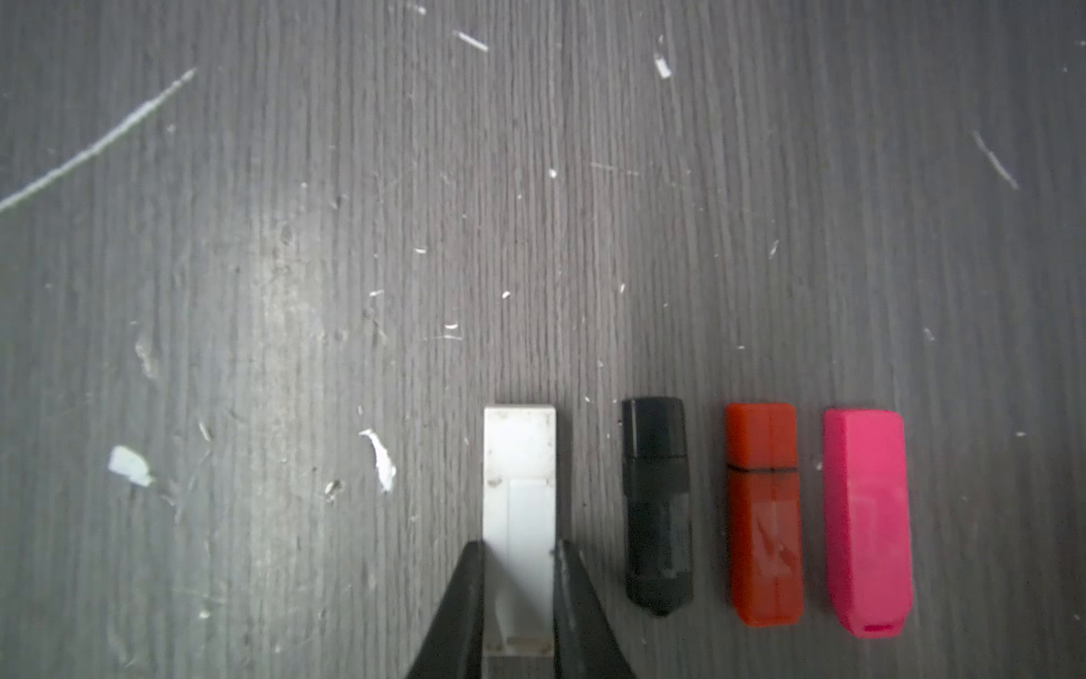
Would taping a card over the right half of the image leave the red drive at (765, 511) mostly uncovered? No
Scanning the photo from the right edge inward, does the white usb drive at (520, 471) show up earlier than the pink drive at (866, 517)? No
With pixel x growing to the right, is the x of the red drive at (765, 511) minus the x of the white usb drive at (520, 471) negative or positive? Positive
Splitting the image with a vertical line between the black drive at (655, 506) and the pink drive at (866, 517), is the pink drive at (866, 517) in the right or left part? Right
